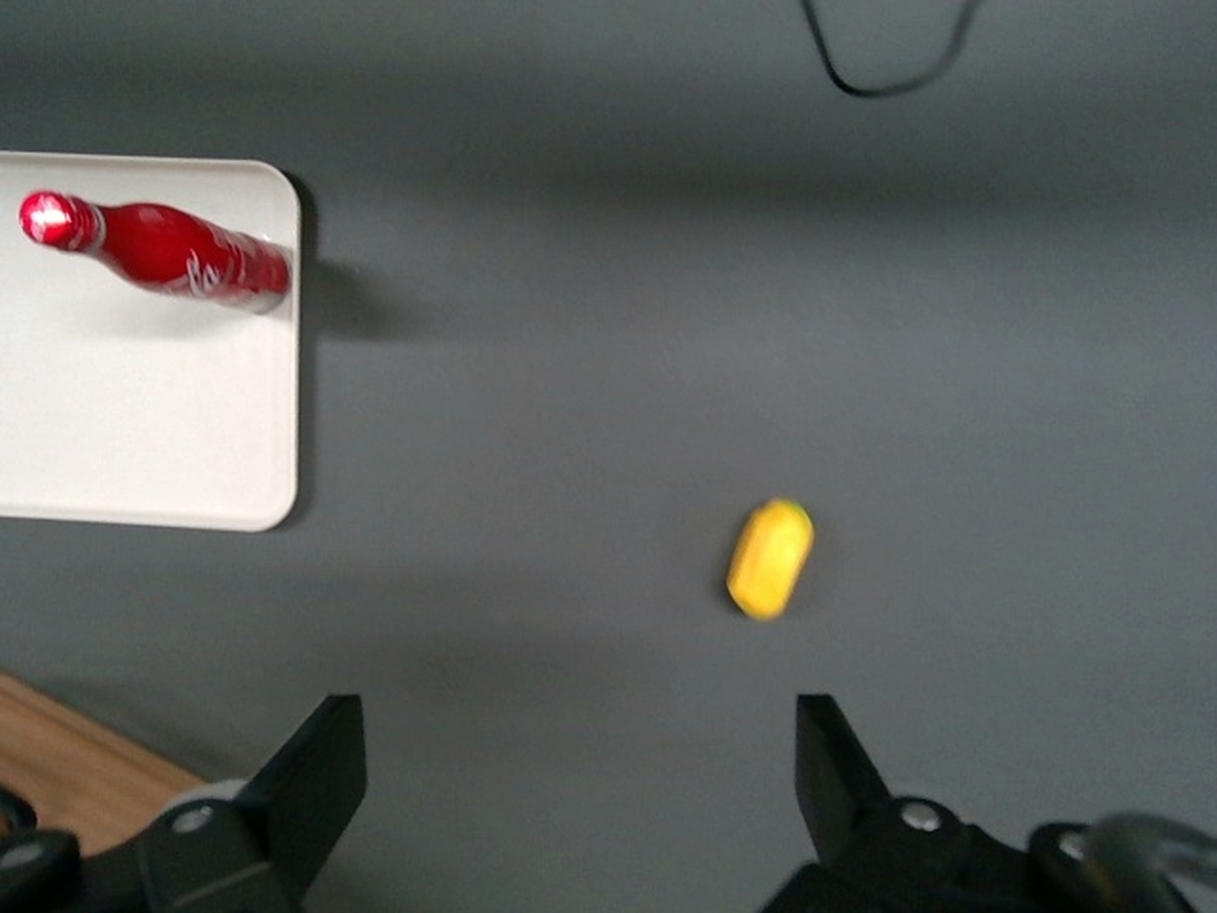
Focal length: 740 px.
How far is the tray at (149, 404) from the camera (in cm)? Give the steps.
Real span ≈ 27.1 cm
Edges: (146, 524), (150, 157)
Span in the image = √((150 − 146)² + (524 − 157)²) = 367 px
Distance = focal length × real span ÷ span in the image = 740 × 27.1 ÷ 367 = 54.6 cm
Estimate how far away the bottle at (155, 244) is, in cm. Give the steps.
Real span ≈ 4.7 cm
Edges: (142, 285), (168, 208)
Span in the image = √((168 − 142)² + (285 − 208)²) = 81 px
Distance = focal length × real span ÷ span in the image = 740 × 4.7 ÷ 81 = 42.9 cm
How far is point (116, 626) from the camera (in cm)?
55.7
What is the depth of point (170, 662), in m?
0.558
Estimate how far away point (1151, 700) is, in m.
0.538
